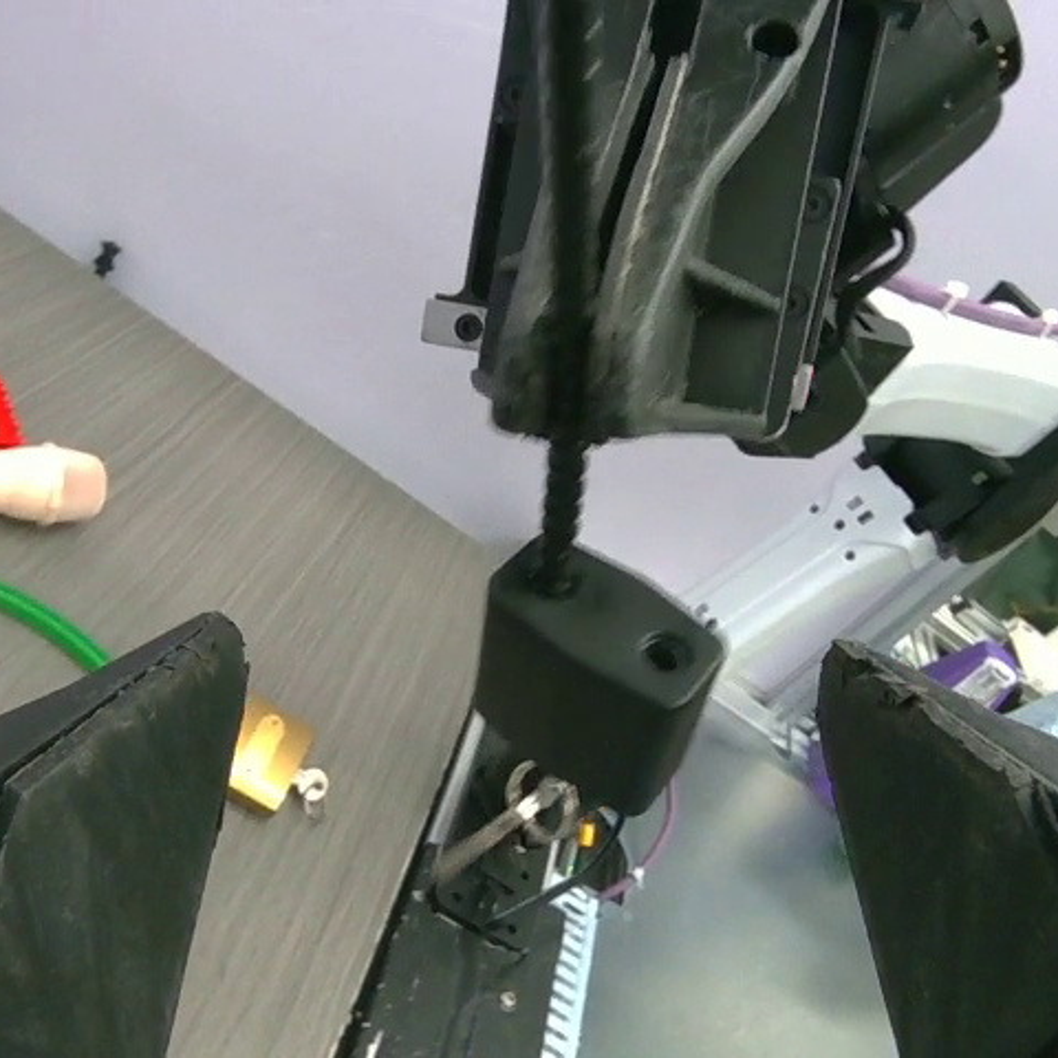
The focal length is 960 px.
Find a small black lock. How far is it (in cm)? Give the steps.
Position in the image: (598, 660)
Endpoints: (487, 602), (689, 740)
Span in the image = √((689 − 487)² + (740 − 602)²) = 245 px
Physical span ≈ 3.3 cm
Distance = focal length × physical span ÷ span in the image = 960 × 3.3 ÷ 245 = 12.9 cm
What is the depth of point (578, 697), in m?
0.13
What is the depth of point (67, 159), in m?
0.79
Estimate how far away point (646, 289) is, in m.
0.11
